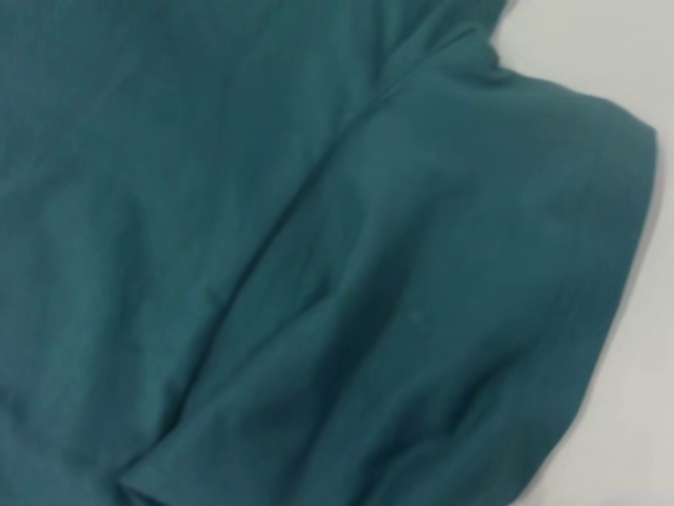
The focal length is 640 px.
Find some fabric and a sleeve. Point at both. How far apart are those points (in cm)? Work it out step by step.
Fabric: pixel (317, 248), depth ≈ 21.7 cm
Sleeve: pixel (476, 208), depth ≈ 22.7 cm
Difference across the image ≈ 5.8 cm
Depth difference = 22.7 − 21.7 = 1.0 cm
Total distance = √(difference across the image² + depth difference²) = √(5.8² + 1.0²) = 5.9 cm
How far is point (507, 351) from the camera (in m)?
0.21
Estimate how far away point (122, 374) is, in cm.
19.8
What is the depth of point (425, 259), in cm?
21.9
